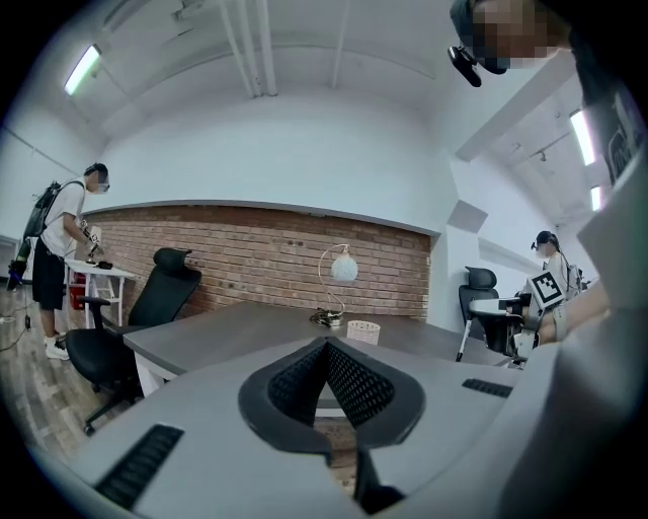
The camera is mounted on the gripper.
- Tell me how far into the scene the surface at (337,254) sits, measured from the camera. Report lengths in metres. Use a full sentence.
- The surface at (337,254) lies at roughly 1.092 metres from the camera.
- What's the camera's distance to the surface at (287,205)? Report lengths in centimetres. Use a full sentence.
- Looking through the camera, the surface at (287,205) is about 98.8 centimetres away.
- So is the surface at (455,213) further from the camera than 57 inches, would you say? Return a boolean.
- false
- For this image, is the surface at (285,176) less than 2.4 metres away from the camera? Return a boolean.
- true
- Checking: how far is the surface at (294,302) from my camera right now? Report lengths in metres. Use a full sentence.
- The estimated depth of the surface at (294,302) from the camera is 1.016 metres.
